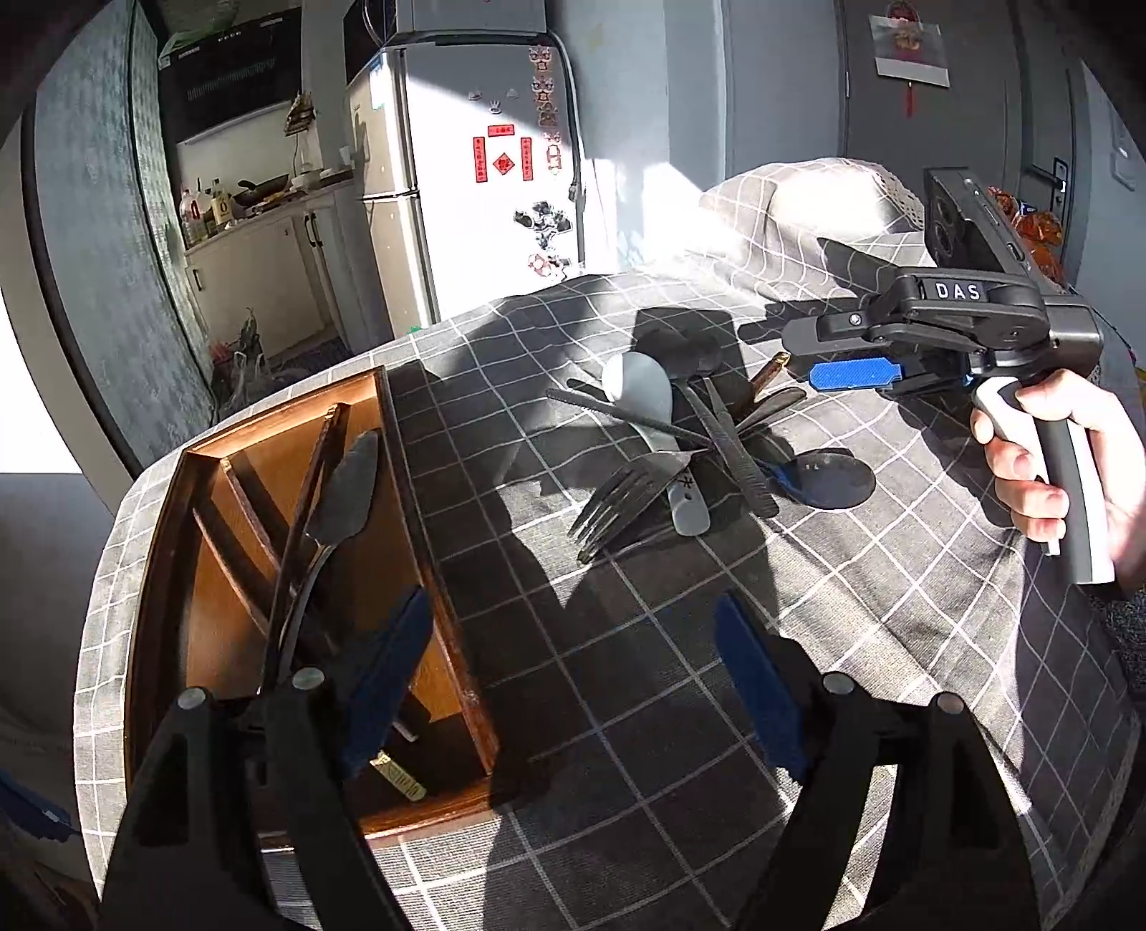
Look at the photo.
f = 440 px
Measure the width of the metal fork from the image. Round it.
I'd say 2 cm.
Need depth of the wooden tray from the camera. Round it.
Depth: 22 cm.
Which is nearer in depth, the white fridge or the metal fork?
The metal fork, by the look of it.
